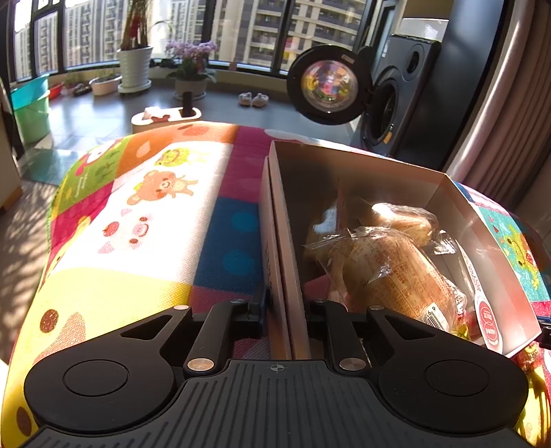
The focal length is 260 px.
Give me the depth of the surface at (x=117, y=226). Round it. Don't use digits. -> eight inches
distance the surface at (x=90, y=274) and the surface at (x=174, y=53)
Round it. Don't use digits. -> eighty-one inches
Is the surface at (x=416, y=30) more in the foreground than the surface at (x=397, y=354)? Return a boolean. -> false
Of the surface at (x=90, y=274) and the surface at (x=223, y=346), which lies nearer to the camera? -> the surface at (x=223, y=346)
Looking at this photo, what's the depth of the surface at (x=239, y=25)? Round it. Don't use digits. -> sixty-nine inches
depth of the surface at (x=174, y=53)
Round it. Don't use digits. -> sixty-one inches
